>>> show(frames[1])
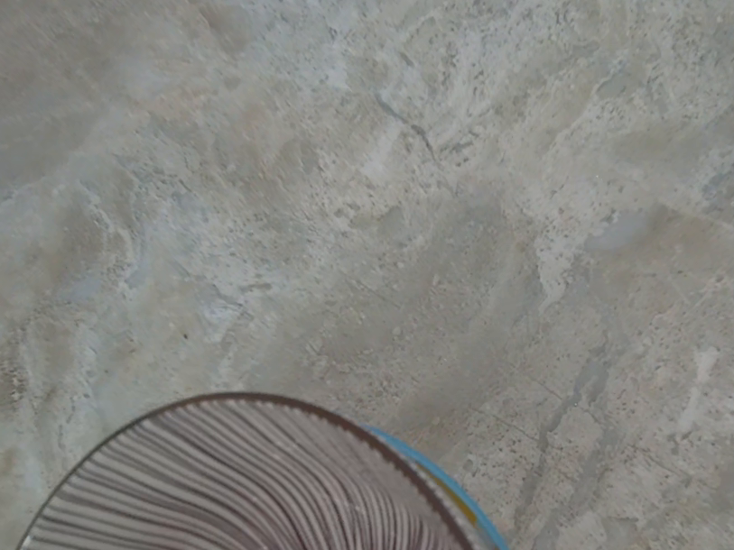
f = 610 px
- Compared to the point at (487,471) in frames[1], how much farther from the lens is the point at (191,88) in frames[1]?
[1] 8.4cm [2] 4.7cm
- 1
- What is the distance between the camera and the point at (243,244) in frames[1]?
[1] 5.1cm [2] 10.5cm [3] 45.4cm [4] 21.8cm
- 4
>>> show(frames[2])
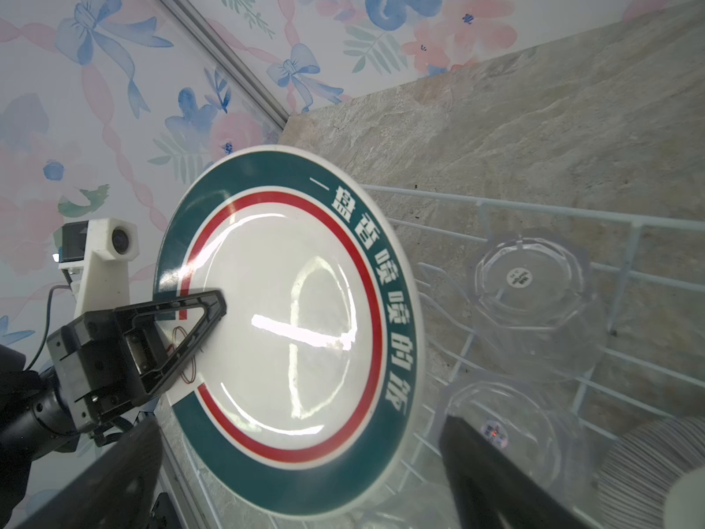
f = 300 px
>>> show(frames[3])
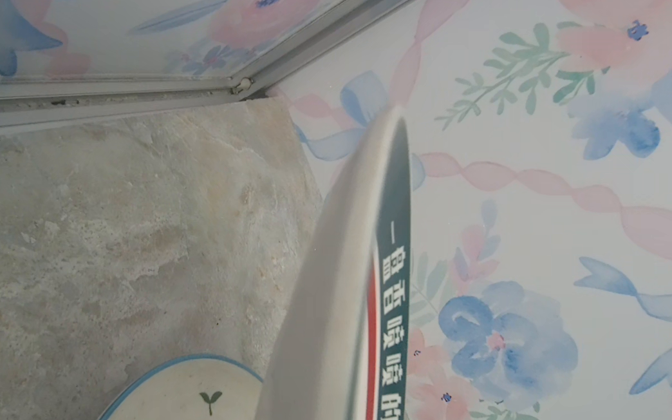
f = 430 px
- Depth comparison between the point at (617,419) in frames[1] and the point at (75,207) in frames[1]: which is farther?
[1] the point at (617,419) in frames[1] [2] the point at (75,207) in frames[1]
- 2
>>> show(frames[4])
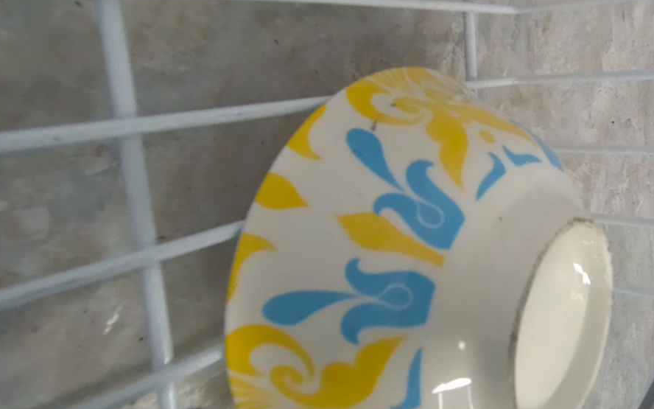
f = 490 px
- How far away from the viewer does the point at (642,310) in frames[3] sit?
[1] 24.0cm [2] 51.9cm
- 2
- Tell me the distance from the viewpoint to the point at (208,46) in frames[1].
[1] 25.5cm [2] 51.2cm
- 1
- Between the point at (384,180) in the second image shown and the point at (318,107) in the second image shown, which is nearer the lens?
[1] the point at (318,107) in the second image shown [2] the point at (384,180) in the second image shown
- 2
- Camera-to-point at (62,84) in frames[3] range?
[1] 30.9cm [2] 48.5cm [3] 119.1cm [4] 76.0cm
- 1
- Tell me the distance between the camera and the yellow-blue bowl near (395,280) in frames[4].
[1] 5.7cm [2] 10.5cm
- 2
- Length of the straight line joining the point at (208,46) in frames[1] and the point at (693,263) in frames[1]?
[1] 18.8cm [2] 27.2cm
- 1
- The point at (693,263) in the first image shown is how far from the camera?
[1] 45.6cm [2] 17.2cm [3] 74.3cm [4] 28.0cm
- 2
